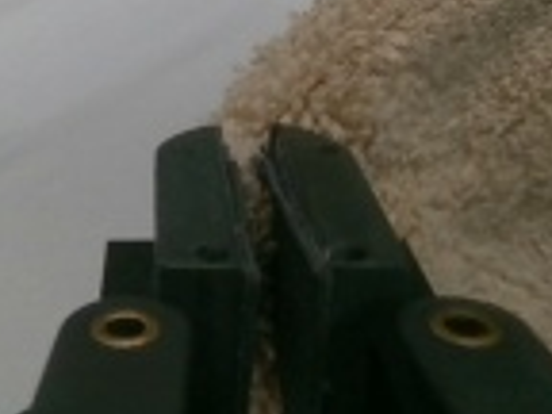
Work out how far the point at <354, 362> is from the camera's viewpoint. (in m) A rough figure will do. Maybe 0.08 meters.
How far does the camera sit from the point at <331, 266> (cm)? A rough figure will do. Close to 8 centimeters.
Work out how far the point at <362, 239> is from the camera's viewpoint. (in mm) 83 millimeters, roughly.
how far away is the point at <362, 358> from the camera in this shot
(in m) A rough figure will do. It's about 0.08 meters away.
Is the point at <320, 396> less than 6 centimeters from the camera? Nope.
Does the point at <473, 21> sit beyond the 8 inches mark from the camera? Nope.
